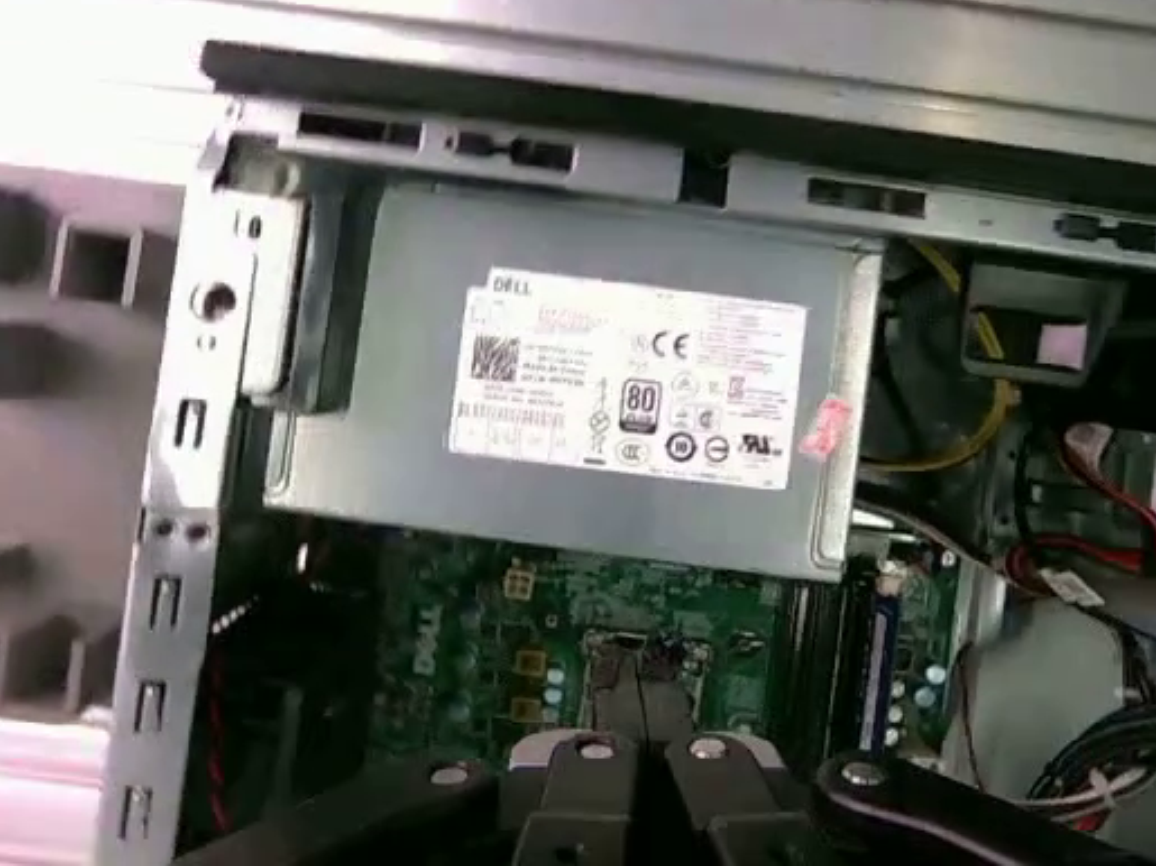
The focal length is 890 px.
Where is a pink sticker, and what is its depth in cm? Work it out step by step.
Position in the image: (831, 422)
Edge pixels: (813, 454), (841, 402)
Size in pixels = √((841 - 813)² + (454 - 402)²) = 59 px
Physical size ≈ 1.3 cm
Depth = focal length × physical size / size in pixels = 890 × 1.3 / 59 = 19.6 cm
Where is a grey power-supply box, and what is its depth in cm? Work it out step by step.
Position in the image: (611, 378)
Edge pixels: (357, 343), (860, 408)
Size in pixels = √((860 - 357)² + (408 - 343)²) = 507 px
Physical size ≈ 11.6 cm
Depth = focal length × physical size / size in pixels = 890 × 11.6 / 507 = 20.4 cm
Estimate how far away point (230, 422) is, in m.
0.19
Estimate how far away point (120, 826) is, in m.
0.18
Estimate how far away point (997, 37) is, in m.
0.37
